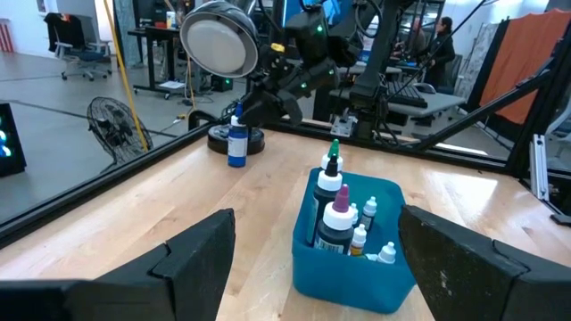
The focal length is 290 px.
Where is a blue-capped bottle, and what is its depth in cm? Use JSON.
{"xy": [238, 129], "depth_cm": 53.8}
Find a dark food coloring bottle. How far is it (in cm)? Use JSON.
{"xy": [334, 237], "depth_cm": 28.3}
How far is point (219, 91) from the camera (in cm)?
388.9
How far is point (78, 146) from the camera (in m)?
2.298
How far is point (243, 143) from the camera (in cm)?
54.8
